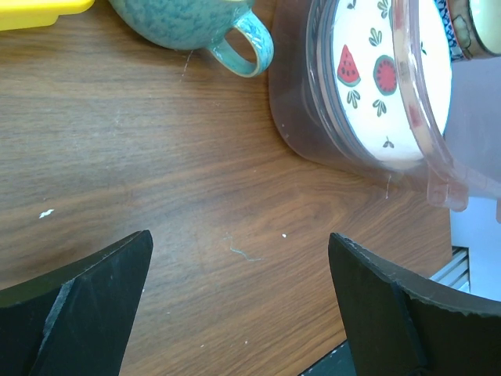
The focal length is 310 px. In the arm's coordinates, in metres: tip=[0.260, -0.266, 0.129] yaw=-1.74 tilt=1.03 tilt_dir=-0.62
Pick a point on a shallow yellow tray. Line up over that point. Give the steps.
Shallow yellow tray: at (27, 13)
Spot straight below the gripper: (156, 226)
Offset right in the image ≈ -0.086 m
Offset up in the image ≈ 0.110 m
Image right, in the arm's axes = (cos(yaw), sin(yaw)) = (cos(-1.74), sin(-1.74)) = (-0.168, -0.986)
Image up, in the arm's axes = (-sin(yaw), cos(yaw)) = (0.986, -0.168)
Move = offset right · image right + offset up · image up = -0.086 · (-0.168, -0.986) + 0.110 · (0.986, -0.168) = (0.123, 0.066) m
Target = tip + move = (0.260, -0.266) + (0.123, 0.066) = (0.383, -0.200) m
Distance to move = √(0.123² + 0.066²) = 0.140 m
Already lined up (within 0.02 m)? 0.140 ≥ 0.02, so no
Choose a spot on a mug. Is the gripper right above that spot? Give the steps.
Mug: at (189, 25)
Spot straight below the gripper: (156, 226)
Offset right in the image ≈ -0.003 m
Offset up in the image ≈ 0.132 m
Image right, in the arm's axes = (cos(yaw), sin(yaw)) = (cos(-1.74), sin(-1.74)) = (-0.168, -0.986)
Image up, in the arm's axes = (-sin(yaw), cos(yaw)) = (0.986, -0.168)
Move = offset right · image right + offset up · image up = -0.003 · (-0.168, -0.986) + 0.132 · (0.986, -0.168) = (0.131, -0.019) m
Target = tip + move = (0.260, -0.266) + (0.131, -0.019) = (0.391, -0.285) m
Distance to move = √(0.131² + (-0.019)²) = 0.132 m
Lined up (within 0.02 m)? 0.132 ≥ 0.02, so no
